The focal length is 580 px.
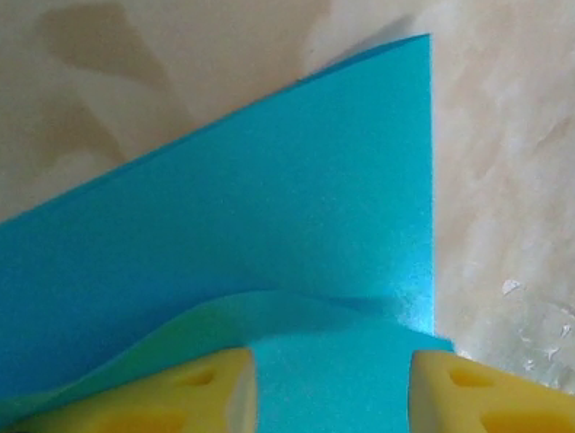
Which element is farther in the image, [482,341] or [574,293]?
[574,293]

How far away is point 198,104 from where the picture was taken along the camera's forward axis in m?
0.071

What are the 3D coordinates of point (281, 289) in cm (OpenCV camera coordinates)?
(-0.1, 1.1, 9.3)

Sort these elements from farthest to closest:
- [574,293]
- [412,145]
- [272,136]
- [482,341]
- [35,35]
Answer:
[574,293] > [482,341] > [412,145] > [272,136] > [35,35]

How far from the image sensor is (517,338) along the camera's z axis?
0.624ft

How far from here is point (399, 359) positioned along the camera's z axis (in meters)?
0.125

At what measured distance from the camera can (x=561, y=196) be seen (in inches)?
6.76

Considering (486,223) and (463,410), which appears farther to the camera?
(486,223)

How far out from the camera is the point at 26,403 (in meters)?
0.071

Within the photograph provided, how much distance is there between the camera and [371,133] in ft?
0.306

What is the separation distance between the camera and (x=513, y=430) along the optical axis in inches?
2.85

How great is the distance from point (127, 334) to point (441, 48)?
0.233ft

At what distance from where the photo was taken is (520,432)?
0.073 metres

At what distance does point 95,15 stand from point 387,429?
0.109 metres

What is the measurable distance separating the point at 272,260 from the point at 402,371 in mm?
55

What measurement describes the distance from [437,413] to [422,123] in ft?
0.166

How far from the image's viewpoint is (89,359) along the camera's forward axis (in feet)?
0.243

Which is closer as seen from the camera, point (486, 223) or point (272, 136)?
point (272, 136)

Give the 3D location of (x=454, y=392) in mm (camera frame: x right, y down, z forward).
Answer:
(22, 23, 75)

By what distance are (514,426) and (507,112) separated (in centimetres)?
7.8

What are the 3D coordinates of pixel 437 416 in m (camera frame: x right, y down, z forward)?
(0.019, 0.025, 0.073)

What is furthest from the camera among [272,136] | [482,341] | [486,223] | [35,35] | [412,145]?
[482,341]
